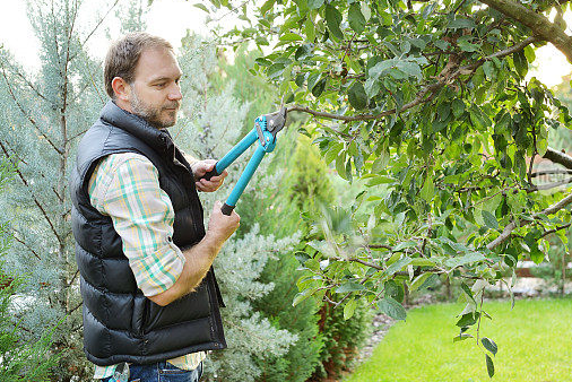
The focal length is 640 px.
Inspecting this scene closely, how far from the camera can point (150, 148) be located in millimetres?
1937

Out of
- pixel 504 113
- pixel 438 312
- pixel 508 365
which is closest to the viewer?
pixel 504 113

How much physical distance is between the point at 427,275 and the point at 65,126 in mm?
2164

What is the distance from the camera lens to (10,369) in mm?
1840

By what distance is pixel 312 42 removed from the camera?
1910mm

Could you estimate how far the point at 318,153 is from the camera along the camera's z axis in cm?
613

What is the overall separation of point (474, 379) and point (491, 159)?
11.2 ft

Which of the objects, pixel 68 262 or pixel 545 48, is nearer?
pixel 545 48

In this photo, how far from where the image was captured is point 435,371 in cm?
573

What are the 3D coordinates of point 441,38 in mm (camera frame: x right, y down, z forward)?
(496, -486, 2015)

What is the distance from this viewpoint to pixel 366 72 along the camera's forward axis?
191cm

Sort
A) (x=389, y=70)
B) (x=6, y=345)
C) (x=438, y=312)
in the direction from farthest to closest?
(x=438, y=312)
(x=6, y=345)
(x=389, y=70)

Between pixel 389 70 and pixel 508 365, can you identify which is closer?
pixel 389 70

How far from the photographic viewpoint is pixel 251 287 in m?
3.75

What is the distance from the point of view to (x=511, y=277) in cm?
201

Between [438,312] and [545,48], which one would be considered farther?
[438,312]

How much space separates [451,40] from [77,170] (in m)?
1.22

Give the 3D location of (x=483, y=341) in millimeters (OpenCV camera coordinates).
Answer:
(485, 370, 1557)

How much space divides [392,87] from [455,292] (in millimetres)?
8722

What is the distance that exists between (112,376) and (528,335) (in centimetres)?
608

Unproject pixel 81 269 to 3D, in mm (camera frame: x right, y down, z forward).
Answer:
(-605, 233, 1978)

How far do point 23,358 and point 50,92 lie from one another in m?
1.56

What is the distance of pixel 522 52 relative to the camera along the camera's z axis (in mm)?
2081
